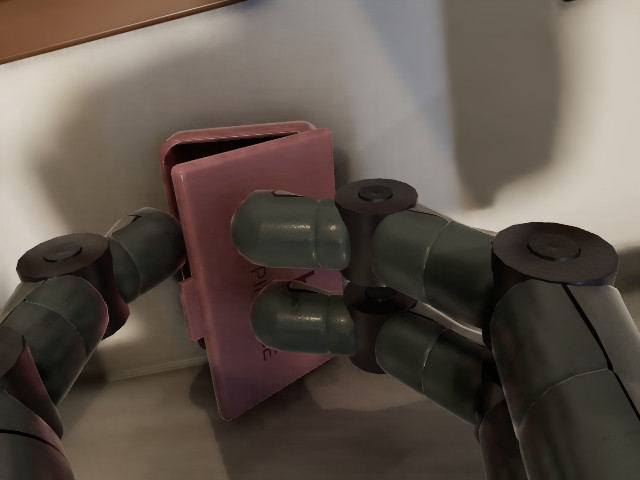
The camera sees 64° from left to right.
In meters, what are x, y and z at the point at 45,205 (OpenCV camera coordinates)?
(-0.084, -0.011, 0.157)

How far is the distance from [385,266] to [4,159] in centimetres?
12.4

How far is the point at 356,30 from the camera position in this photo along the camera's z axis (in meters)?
0.140

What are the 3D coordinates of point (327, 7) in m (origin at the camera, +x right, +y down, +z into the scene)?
(0.002, -0.062, 0.138)

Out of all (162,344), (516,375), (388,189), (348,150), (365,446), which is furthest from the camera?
(162,344)

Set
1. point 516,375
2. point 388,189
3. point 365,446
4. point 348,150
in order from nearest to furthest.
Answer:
point 516,375, point 388,189, point 365,446, point 348,150

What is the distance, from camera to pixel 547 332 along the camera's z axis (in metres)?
0.062

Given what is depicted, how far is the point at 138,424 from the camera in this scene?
15.8cm

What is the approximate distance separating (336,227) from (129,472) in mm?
97

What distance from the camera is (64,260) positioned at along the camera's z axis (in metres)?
0.105

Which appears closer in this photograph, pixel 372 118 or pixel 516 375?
pixel 516 375

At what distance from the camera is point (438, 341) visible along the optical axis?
96 mm

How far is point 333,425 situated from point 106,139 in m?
0.104

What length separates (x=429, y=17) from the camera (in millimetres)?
140

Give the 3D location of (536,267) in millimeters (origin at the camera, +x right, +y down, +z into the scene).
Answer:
(30, 4, 72)

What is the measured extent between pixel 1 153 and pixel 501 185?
0.150 meters

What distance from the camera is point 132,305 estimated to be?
17.2 cm

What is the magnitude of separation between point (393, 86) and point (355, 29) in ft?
0.062

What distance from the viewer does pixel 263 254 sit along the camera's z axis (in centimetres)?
10.0

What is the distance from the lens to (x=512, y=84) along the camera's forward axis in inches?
5.80

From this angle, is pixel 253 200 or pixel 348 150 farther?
pixel 348 150

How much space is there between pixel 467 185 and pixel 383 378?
0.065 metres

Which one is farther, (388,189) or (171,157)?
(171,157)
